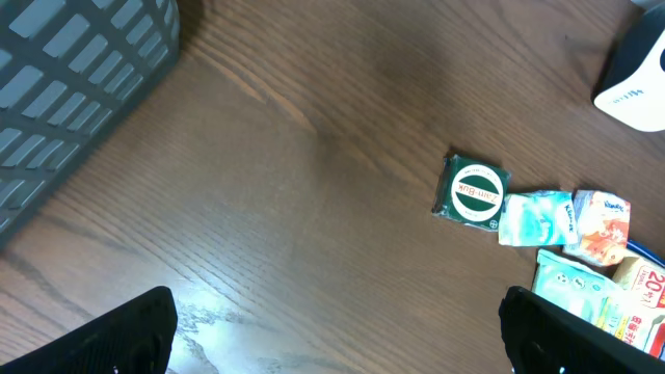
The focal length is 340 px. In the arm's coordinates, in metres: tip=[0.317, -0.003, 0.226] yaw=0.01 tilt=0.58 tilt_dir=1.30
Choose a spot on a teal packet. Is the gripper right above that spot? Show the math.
Teal packet: at (568, 285)
Going straight down, the gripper lands at: (291, 247)
Gap right in the picture ≈ 0.284 m
Gap up in the picture ≈ -0.040 m
Picture right, in the arm's axes = (cos(yaw), sin(yaw)) = (cos(0.01), sin(0.01)) = (1.000, 0.010)
Picture up, in the arm's axes = (-sin(yaw), cos(yaw)) = (-0.010, 1.000)
Move = gap right × picture right + gap up × picture up = 0.284 × (1.000, 0.010) + (-0.040) × (-0.010, 1.000) = (0.284, -0.037) m
New position = tip + move = (0.317, -0.003) + (0.284, -0.037) = (0.601, -0.040) m
Length of the move = √(0.284² + (-0.037)²) = 0.286 m
Lined up (within 0.02 m)? 0.286 ≥ 0.02, so no
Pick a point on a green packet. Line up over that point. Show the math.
Green packet: at (472, 187)
Going straight down, the gripper lands at: (291, 247)
Gap right in the picture ≈ 0.174 m
Gap up in the picture ≈ 0.058 m
Picture right, in the arm's axes = (cos(yaw), sin(yaw)) = (cos(0.01), sin(0.01)) = (1.000, 0.010)
Picture up, in the arm's axes = (-sin(yaw), cos(yaw)) = (-0.010, 1.000)
Move = gap right × picture right + gap up × picture up = 0.174 × (1.000, 0.010) + 0.058 × (-0.010, 1.000) = (0.173, 0.060) m
New position = tip + move = (0.317, -0.003) + (0.173, 0.060) = (0.490, 0.057) m
Length of the move = √(0.173² + 0.060²) = 0.183 m
Lined up before the move (within 0.02 m)? 0.183 ≥ 0.02, so no
